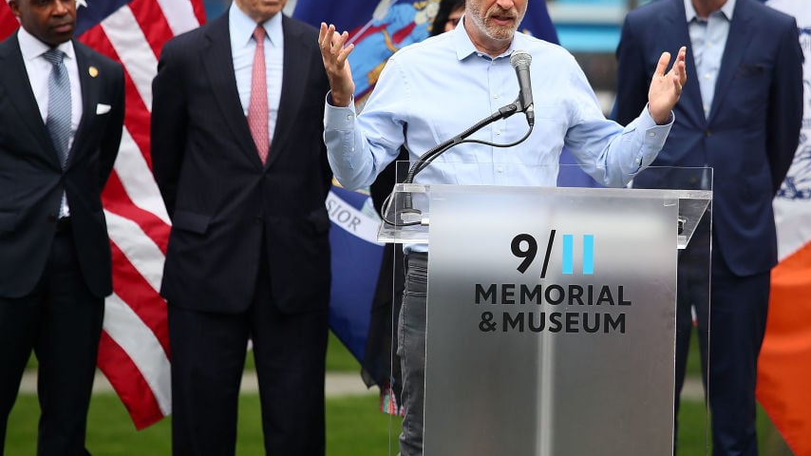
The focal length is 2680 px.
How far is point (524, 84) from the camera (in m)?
6.957
